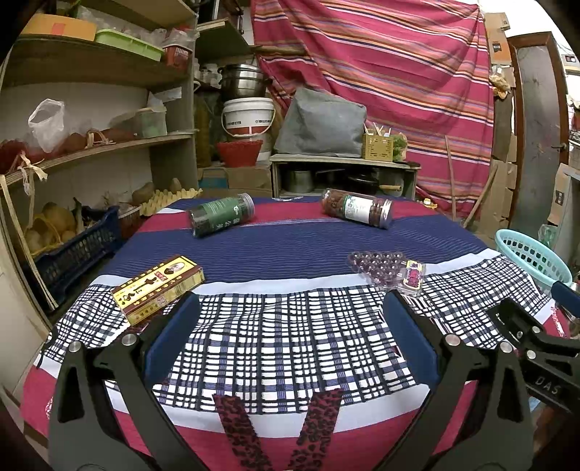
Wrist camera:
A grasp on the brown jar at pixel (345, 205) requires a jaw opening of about 5.4 centimetres.
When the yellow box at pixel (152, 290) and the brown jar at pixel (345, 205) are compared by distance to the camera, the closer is the yellow box.
